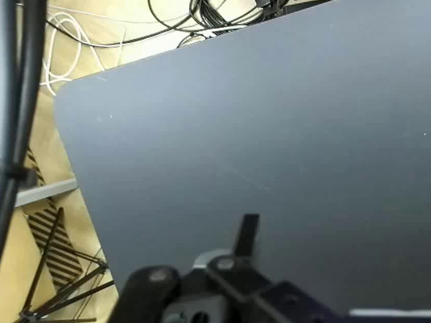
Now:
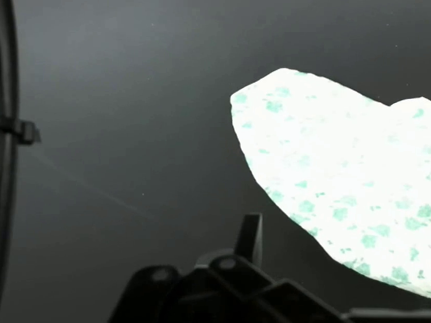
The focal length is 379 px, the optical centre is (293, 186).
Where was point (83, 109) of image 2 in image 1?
[244, 125]
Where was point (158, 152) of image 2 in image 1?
[287, 152]
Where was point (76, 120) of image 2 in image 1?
[238, 131]
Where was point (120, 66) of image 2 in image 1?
[271, 101]
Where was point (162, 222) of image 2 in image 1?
[283, 196]
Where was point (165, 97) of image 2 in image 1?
[295, 120]
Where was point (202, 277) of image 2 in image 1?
on the gripper
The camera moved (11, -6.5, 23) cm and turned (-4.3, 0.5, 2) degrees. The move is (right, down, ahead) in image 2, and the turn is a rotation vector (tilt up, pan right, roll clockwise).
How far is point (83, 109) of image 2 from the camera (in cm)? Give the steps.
Same point in image 1: (244, 125)
Lens distortion: small
Without the rotation = (244, 125) rotated by (4.3, -0.5, -2) degrees = (237, 97)
Disparity in x = 237 - 83 = 154 px
Pixels from centre = 237 - 293 = -56 px
Depth = (focal length * move right - pixels from centre * move ahead) / disparity = (379 * 11 - (-56) * 23) / 154 = (4169 - (-1288)) / 154 = 5457 / 154 = 35.4 cm
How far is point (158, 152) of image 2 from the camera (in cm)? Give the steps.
Same point in image 1: (287, 152)
Lens distortion: small
Without the rotation = (287, 152) rotated by (4.3, -0.5, -2) degrees = (282, 123)
Disparity in x = 282 - 158 = 124 px
Pixels from centre = 282 - 293 = -11 px
Depth = (focal length * move right - pixels from centre * move ahead) / disparity = (379 * 11 - (-11) * 23) / 124 = (4169 - (-253)) / 124 = 4422 / 124 = 35.7 cm
